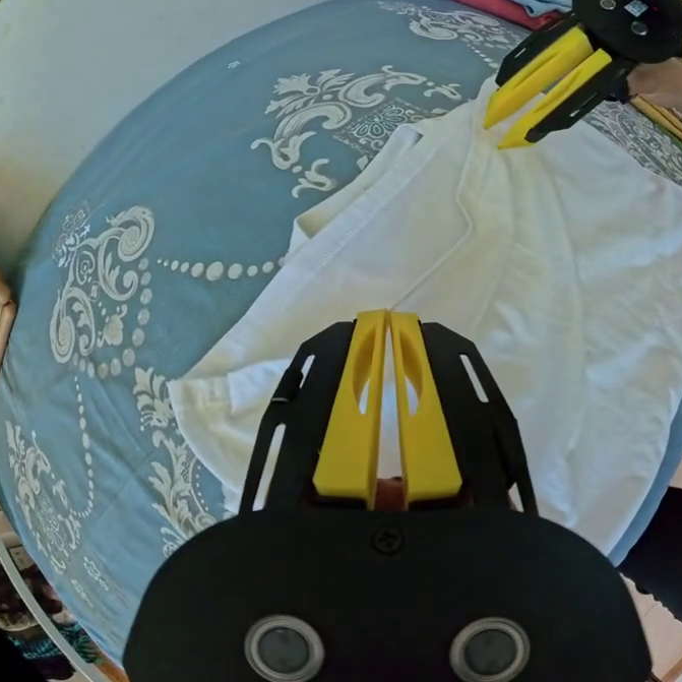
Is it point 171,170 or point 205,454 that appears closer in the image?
point 205,454

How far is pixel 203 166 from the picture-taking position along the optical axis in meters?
0.312

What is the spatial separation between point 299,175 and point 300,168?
1.1 centimetres

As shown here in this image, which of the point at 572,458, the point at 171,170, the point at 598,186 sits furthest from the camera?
the point at 171,170

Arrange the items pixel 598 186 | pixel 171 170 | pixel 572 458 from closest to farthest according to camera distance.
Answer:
pixel 572 458
pixel 598 186
pixel 171 170

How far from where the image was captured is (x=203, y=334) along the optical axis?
0.890 ft

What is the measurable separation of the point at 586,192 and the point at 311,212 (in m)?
0.331

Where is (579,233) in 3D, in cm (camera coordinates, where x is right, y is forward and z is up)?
(25.5, 22.3, 11.6)

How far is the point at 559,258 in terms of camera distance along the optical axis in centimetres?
22.1

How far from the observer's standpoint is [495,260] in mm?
231

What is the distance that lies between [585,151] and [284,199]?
0.406 m

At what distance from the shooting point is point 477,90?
28.1 cm

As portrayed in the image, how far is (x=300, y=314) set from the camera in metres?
0.254

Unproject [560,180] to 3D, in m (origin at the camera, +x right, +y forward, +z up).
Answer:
(0.255, 0.237, 0.192)

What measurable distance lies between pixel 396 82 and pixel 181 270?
0.384 metres

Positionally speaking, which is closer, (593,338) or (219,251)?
(593,338)

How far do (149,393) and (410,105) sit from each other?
46.8 cm

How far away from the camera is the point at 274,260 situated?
0.897 ft

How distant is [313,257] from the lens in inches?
10.32

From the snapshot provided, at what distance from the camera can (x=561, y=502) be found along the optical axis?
0.597ft

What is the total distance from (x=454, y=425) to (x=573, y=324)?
0.754ft

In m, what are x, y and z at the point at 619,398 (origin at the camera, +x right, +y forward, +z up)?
(0.260, 0.182, -0.061)
